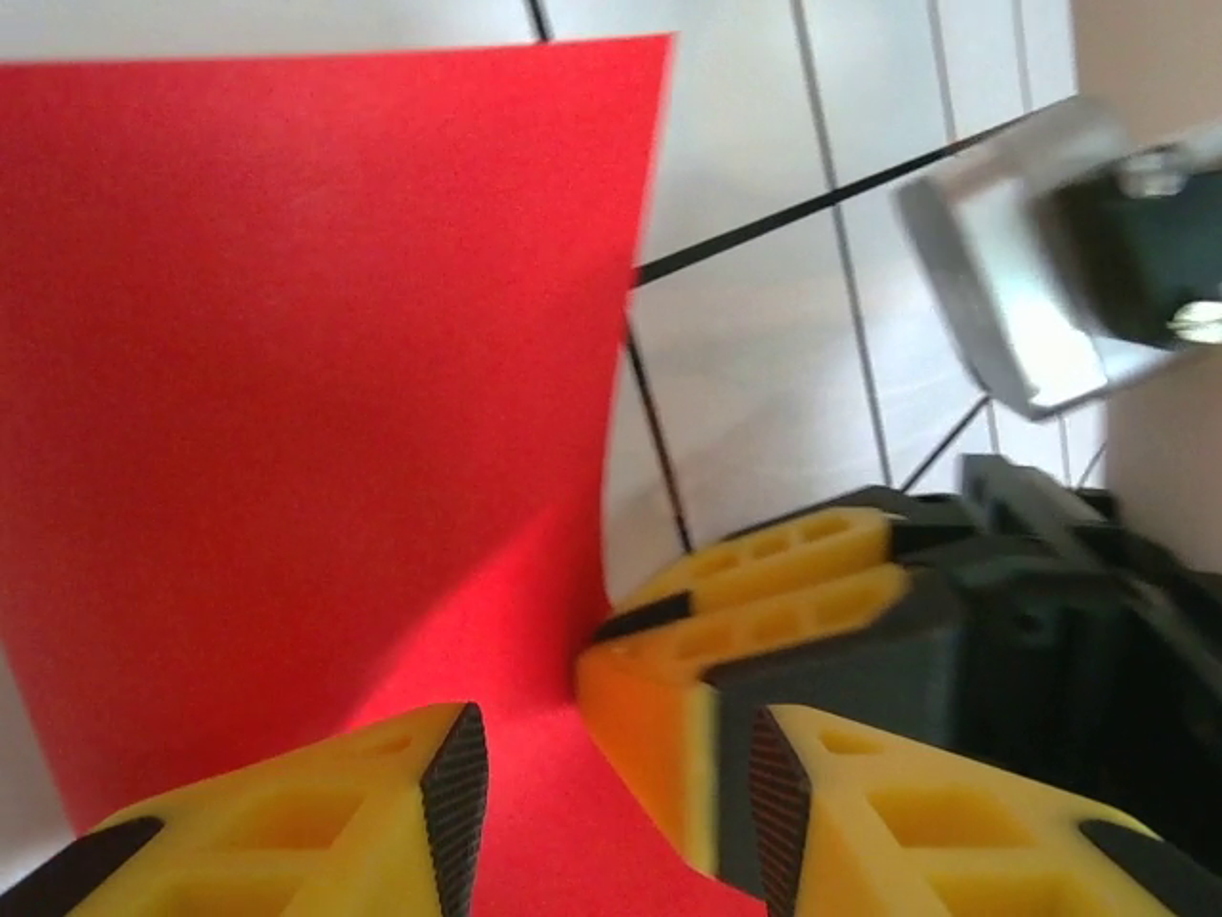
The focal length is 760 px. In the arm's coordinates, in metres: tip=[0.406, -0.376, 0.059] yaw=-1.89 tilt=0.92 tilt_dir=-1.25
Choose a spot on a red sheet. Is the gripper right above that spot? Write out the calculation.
Red sheet: at (327, 383)
Going straight down, the gripper lands at: (420, 676)
Offset right in the image ≈ -0.018 m
Offset up in the image ≈ 0.047 m
Image right, in the arm's axes = (cos(yaw), sin(yaw)) = (cos(-1.89), sin(-1.89)) = (-0.314, -0.949)
Image up, in the arm's axes = (-sin(yaw), cos(yaw)) = (0.949, -0.314)
Move = offset right × image right + offset up × image up = -0.018 × (-0.314, -0.949) + 0.047 × (0.949, -0.314) = (0.050, 0.002) m
New position = tip + move = (0.406, -0.376) + (0.050, 0.002) = (0.456, -0.374) m
Length of the move = √(0.050² + 0.002²) = 0.050 m
Lined up (within 0.02 m)? 0.050 ≥ 0.02, so no
